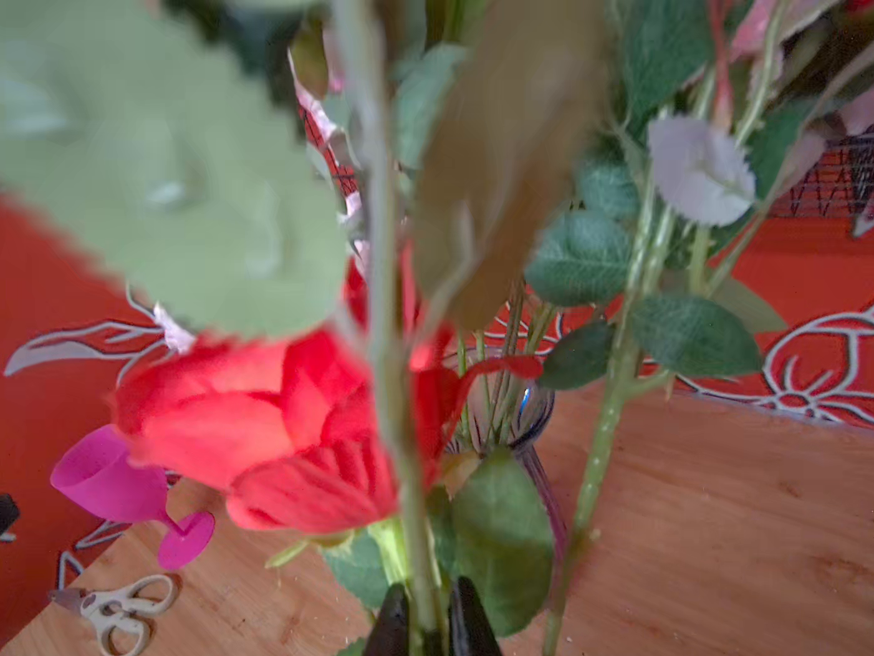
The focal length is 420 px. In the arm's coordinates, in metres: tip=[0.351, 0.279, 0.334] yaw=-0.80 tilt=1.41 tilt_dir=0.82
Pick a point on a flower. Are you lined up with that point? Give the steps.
Flower: at (255, 414)
Going straight down, the gripper lands at: (425, 600)
Gap right in the picture ≈ -0.016 m
Gap up in the picture ≈ 0.008 m
Picture right, in the arm's axes = (cos(yaw), sin(yaw)) = (cos(-0.80), sin(-0.80)) = (0.697, -0.717)
Picture up, in the arm's axes = (-sin(yaw), cos(yaw)) = (0.717, 0.697)
Move = gap right × picture right + gap up × picture up = -0.016 × (0.697, -0.717) + 0.008 × (0.717, 0.697) = (-0.005, 0.017) m
Target = tip + move = (0.351, 0.279) + (-0.005, 0.017) = (0.346, 0.296) m
Length of the move = √((-0.005)² + 0.017²) = 0.018 m
Lined up (within 0.02 m)? 0.018 < 0.02, so yes
